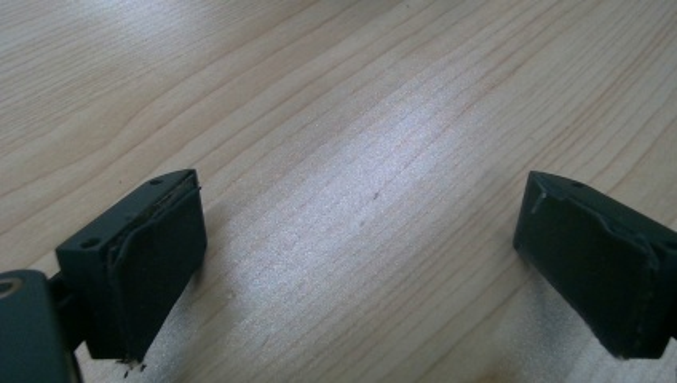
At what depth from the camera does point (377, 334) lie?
0.295ft

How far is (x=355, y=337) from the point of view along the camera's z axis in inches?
3.52

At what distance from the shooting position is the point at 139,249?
6.2cm

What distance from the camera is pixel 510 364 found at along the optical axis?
88mm

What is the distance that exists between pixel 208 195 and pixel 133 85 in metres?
0.052

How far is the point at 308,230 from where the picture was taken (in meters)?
0.101

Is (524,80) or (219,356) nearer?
(219,356)

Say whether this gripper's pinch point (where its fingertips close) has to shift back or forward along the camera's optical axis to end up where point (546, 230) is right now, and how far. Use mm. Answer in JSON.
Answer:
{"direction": "back", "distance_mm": 35}

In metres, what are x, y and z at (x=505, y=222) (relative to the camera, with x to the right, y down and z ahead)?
(0.050, 0.009, 0.103)

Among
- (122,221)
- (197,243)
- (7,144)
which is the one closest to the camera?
(122,221)

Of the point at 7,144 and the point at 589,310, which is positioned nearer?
the point at 589,310

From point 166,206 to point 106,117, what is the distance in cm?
6.5

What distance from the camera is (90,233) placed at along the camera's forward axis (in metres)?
0.058

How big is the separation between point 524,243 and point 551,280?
0.62 inches

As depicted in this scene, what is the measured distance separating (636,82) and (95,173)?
0.617 ft

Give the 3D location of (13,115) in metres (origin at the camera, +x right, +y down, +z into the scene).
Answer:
(-0.107, -0.025, 0.114)

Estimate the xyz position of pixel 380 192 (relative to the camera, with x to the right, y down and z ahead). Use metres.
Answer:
(0.013, 0.000, 0.106)

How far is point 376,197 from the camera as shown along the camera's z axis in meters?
0.105

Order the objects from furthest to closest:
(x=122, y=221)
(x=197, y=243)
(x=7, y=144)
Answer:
(x=7, y=144) → (x=197, y=243) → (x=122, y=221)

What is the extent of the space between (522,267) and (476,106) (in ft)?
0.183

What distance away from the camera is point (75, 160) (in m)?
0.108

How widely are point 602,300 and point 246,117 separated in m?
0.105

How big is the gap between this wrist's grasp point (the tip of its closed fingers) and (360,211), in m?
0.010

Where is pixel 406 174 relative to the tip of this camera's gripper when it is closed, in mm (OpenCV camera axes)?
(11, -7, -3)

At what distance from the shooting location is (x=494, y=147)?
0.113 meters

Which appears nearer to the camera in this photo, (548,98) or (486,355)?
(486,355)

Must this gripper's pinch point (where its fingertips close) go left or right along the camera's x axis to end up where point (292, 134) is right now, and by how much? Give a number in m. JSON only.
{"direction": "left", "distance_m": 0.025}
